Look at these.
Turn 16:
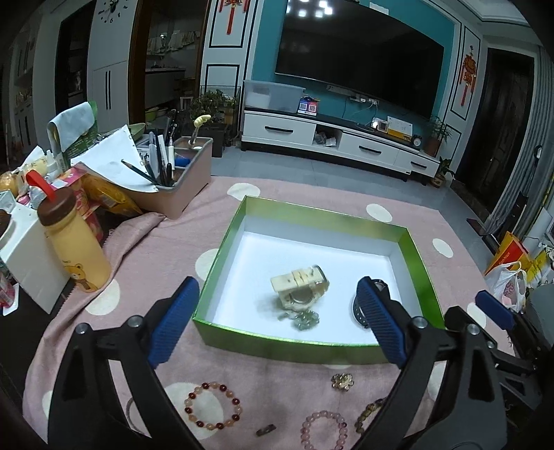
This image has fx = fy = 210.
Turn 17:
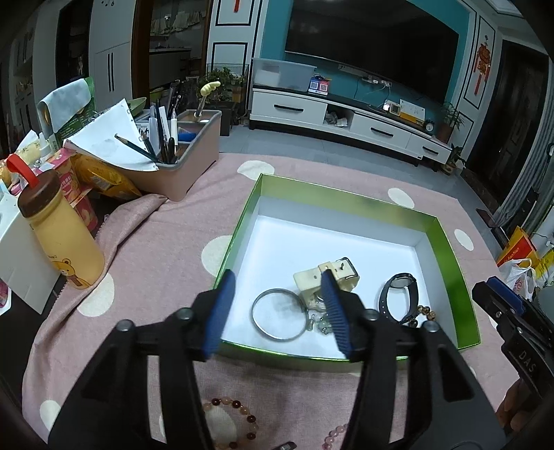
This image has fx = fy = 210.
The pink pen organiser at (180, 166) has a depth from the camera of 28 centimetres.
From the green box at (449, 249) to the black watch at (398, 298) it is 10 centimetres.
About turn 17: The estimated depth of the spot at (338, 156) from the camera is 155 centimetres.
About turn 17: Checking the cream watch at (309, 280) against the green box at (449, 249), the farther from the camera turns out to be the green box.
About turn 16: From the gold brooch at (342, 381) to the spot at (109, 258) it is 36 centimetres.
